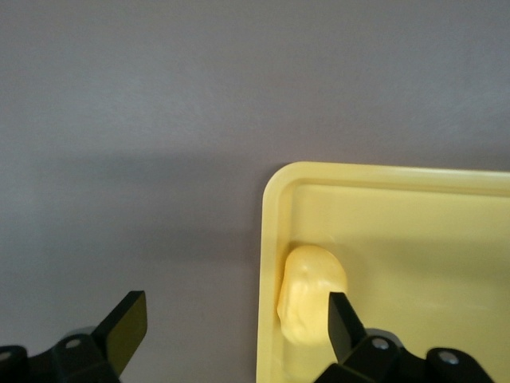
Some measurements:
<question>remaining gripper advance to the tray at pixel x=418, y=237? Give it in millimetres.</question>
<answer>131 millimetres</answer>
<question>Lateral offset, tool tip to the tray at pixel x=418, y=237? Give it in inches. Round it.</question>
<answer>right by 6 inches</answer>
